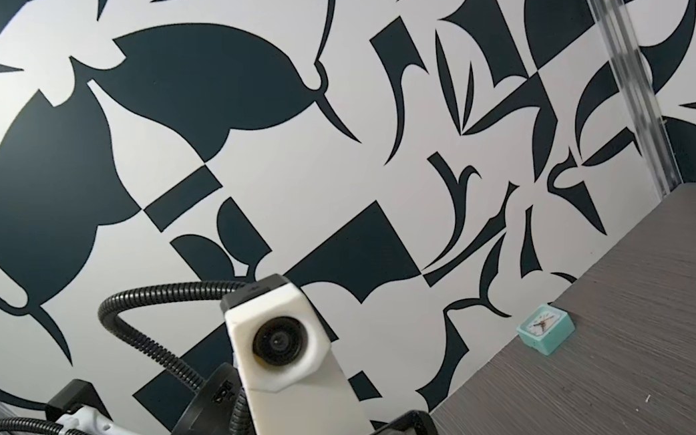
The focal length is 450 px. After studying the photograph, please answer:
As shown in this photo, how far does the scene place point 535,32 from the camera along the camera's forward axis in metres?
0.723

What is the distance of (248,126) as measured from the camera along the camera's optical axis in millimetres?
640

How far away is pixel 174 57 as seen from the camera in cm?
61.7

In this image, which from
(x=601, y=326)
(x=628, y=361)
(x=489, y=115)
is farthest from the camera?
(x=489, y=115)

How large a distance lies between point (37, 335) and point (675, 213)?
933 mm

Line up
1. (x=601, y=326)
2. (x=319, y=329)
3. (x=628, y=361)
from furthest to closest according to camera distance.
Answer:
(x=601, y=326)
(x=628, y=361)
(x=319, y=329)

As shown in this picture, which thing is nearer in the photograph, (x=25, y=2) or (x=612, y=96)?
(x=25, y=2)

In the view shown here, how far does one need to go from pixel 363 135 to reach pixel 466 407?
403 mm

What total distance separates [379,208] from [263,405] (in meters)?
0.523

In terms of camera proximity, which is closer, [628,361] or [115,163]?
[628,361]

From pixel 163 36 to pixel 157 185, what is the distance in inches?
6.56

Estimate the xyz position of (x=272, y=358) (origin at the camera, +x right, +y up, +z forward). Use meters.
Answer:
(-0.028, -0.052, 0.172)

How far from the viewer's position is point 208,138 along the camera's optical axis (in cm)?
63.0

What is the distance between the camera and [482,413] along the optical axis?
583 millimetres

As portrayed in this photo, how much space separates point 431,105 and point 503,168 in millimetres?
156

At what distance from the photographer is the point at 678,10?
25.17 inches

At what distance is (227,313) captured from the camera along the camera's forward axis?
0.181 meters

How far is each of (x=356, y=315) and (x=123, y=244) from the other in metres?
0.323

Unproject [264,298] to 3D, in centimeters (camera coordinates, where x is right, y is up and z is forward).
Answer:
(-3.2, -3.1, 18.0)

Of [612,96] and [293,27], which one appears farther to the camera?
[612,96]

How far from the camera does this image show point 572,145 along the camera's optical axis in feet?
2.476

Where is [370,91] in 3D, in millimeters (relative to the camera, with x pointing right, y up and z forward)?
(36, 162, 673)

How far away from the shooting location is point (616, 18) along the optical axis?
28.46 inches
